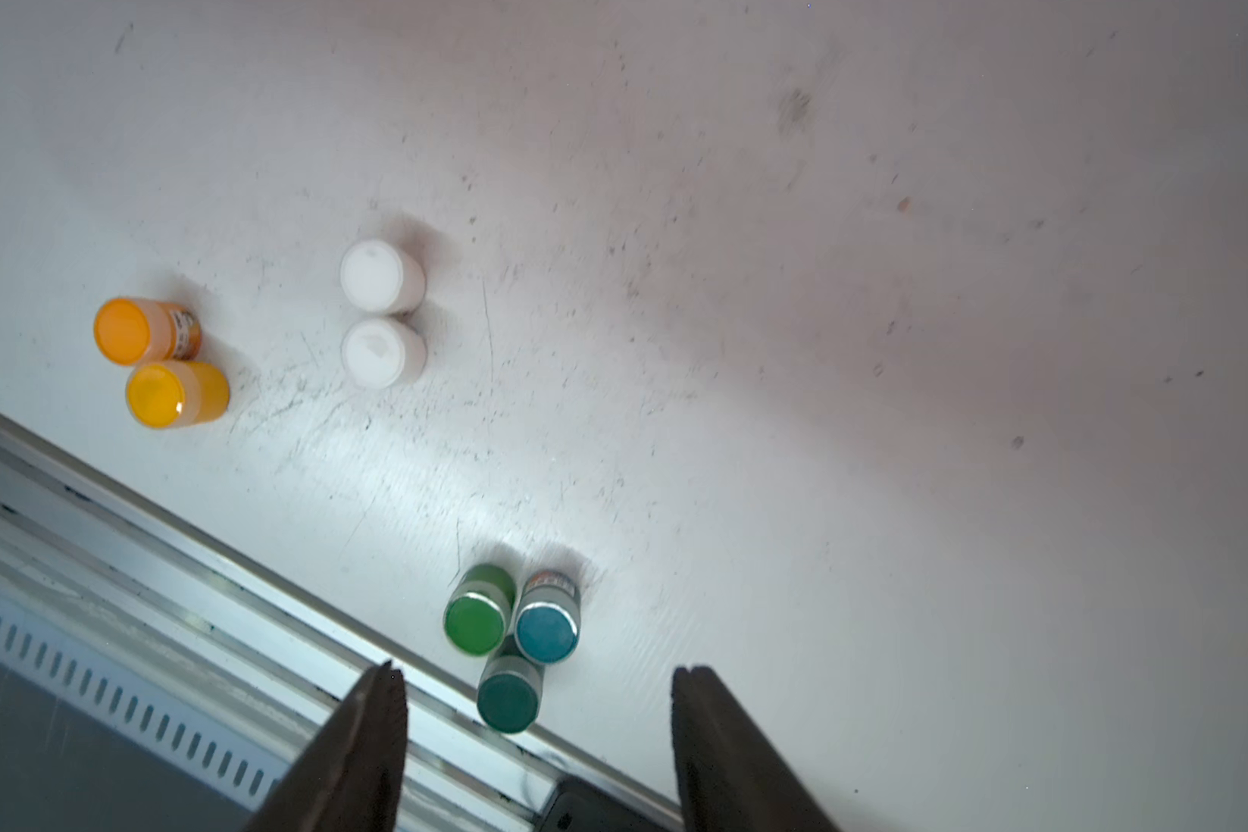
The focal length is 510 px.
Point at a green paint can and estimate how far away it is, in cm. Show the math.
Position in the image: (509, 690)
Opposite edges: (482, 676), (540, 697)
Apparent size = sqrt((540 - 482)**2 + (697 - 676)**2) = 62 px
Real size ~ 3.1 cm
Distance from the camera = focal length * real size / apparent size = 510 * 3.1 / 62 = 25.5 cm
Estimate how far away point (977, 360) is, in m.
0.264
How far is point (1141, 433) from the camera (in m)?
0.261
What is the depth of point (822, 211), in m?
0.263
